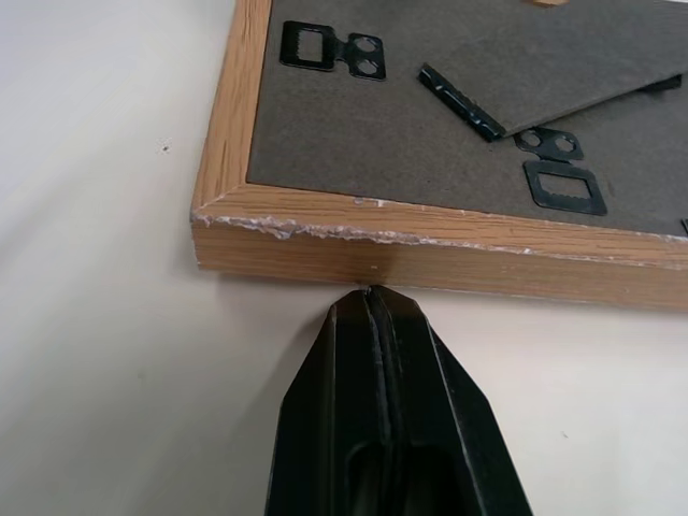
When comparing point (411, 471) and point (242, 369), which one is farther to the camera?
point (242, 369)

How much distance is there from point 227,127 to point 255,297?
3.9 centimetres

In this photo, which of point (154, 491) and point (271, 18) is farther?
point (271, 18)

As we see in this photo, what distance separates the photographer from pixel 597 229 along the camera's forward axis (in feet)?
0.32

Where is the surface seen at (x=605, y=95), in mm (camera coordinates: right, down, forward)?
(80, -48, 125)

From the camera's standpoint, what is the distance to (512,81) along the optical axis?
0.402ft

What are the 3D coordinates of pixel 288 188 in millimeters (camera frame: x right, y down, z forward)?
(-10, -14, 86)

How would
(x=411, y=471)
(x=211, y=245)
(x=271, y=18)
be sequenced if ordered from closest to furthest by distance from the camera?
1. (x=411, y=471)
2. (x=211, y=245)
3. (x=271, y=18)

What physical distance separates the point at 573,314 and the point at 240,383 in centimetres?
9.1

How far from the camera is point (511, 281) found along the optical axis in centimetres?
9.8

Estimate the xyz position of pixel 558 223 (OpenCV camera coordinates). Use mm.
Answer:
(50, -8, 97)

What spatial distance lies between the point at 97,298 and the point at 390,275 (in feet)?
0.22

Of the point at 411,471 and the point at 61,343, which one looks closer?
the point at 411,471

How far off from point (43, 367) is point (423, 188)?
0.09 metres

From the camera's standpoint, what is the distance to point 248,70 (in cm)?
10.6

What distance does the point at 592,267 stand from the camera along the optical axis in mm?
94

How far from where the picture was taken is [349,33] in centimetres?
12.5

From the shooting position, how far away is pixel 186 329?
9.7 centimetres

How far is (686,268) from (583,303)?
0.085ft

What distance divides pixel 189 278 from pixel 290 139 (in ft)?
0.14

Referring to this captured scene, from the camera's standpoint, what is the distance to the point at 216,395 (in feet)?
0.30

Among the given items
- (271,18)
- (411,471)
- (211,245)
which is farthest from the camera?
(271,18)

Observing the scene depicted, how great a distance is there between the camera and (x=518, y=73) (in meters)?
0.12
